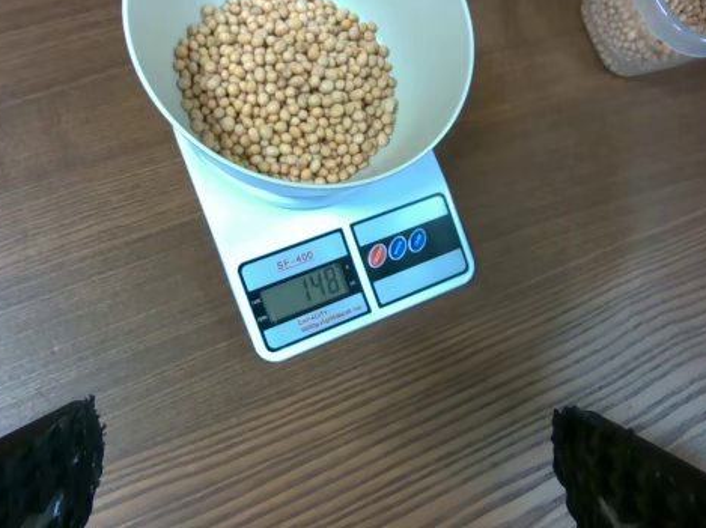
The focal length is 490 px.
In this image, how far are the gripper's fingertips from the display?
Options: 118.2 centimetres | 36.7 centimetres | 65.9 centimetres | 20.5 centimetres

20.5 centimetres

You're looking through the wrist camera. How would you move to aim straight at the white bowl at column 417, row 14?
Options: 4.4 centimetres to the right, then 7.5 centimetres up | 4.4 centimetres to the left, then 7.5 centimetres down | 4.4 centimetres to the left, then 7.5 centimetres up | 4.4 centimetres to the right, then 7.5 centimetres down

4.4 centimetres to the right, then 7.5 centimetres up

Distance from the jaw tips to the white bowl along the approach axis?
Options: 50.9 centimetres | 24.2 centimetres

24.2 centimetres

